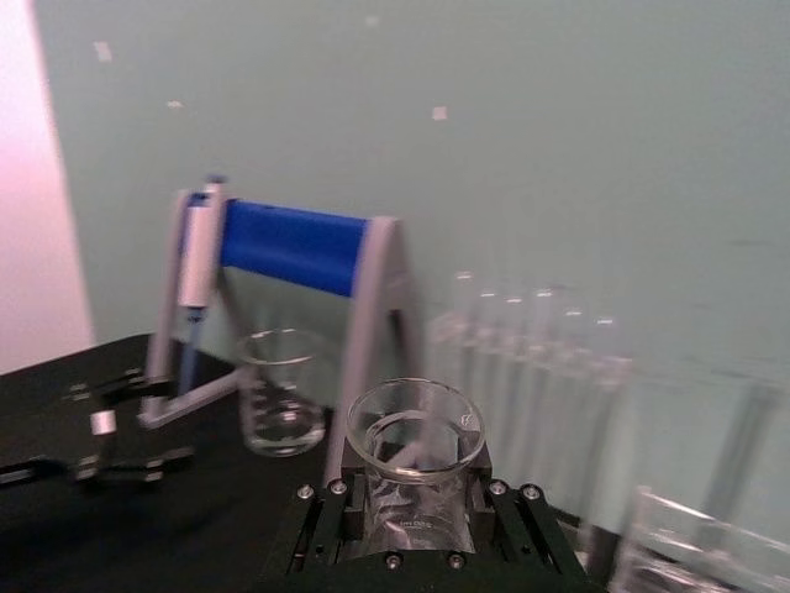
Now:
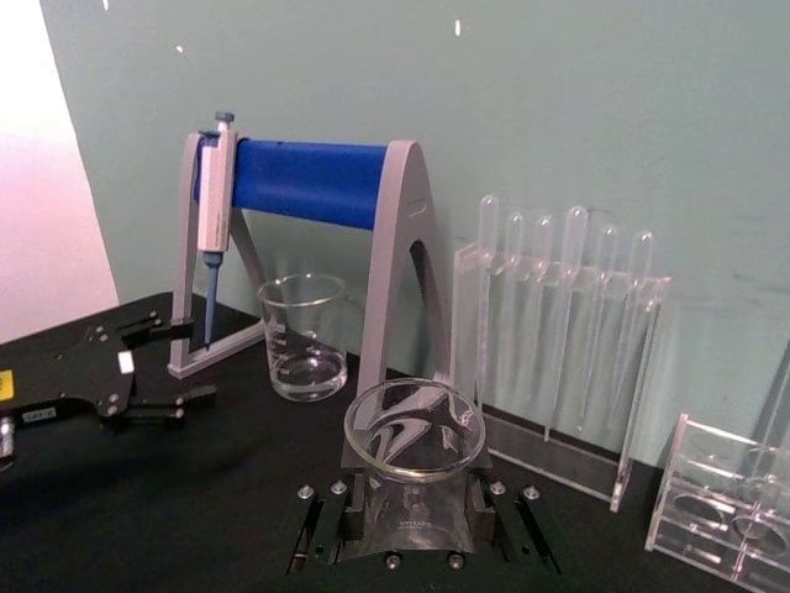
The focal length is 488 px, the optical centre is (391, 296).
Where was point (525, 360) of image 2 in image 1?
[495, 424]
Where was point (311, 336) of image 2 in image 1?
[288, 389]
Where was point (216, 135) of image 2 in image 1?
[205, 196]
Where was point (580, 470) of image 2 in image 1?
hidden
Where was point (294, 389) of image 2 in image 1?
[270, 444]
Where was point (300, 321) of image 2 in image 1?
[278, 373]
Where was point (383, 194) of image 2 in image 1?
[364, 267]
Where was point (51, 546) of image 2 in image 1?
out of view
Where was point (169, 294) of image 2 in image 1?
[147, 337]
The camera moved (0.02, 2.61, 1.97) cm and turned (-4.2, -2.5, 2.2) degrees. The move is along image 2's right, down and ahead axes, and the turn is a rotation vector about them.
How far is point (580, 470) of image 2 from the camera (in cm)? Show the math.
In image 1: hidden, so can't triangulate
Estimated depth ≈ 41.5 cm
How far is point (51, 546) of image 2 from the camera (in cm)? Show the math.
In image 1: out of view, so can't triangulate
Estimated depth ≈ 35.5 cm
